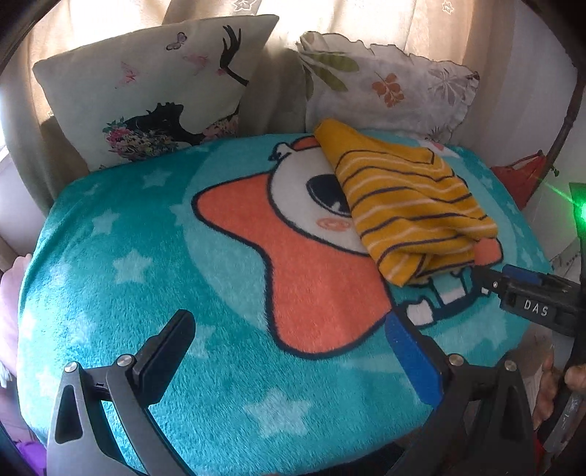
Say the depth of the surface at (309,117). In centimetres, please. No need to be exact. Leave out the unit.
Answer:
40
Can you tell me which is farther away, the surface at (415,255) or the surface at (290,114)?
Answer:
surface at (290,114)
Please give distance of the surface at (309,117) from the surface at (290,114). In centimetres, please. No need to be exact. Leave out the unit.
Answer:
4
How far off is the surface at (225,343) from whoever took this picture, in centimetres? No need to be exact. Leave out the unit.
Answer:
19
